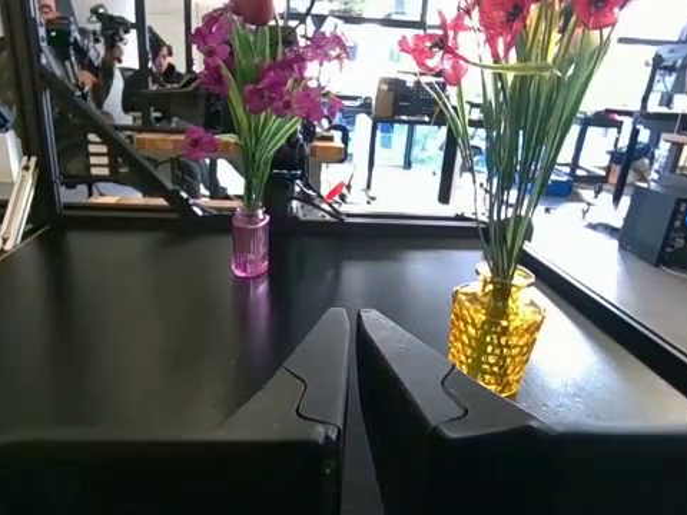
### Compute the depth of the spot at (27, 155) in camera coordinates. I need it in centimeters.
Roughly 65.3 centimeters.

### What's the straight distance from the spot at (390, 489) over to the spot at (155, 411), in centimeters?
Roughly 29.7 centimeters.

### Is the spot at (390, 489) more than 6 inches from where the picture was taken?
Nope.

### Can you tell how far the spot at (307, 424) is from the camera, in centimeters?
Roughly 5.9 centimeters.

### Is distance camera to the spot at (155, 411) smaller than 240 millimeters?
Nope.

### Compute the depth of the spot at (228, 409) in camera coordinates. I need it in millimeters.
Roughly 338 millimeters.

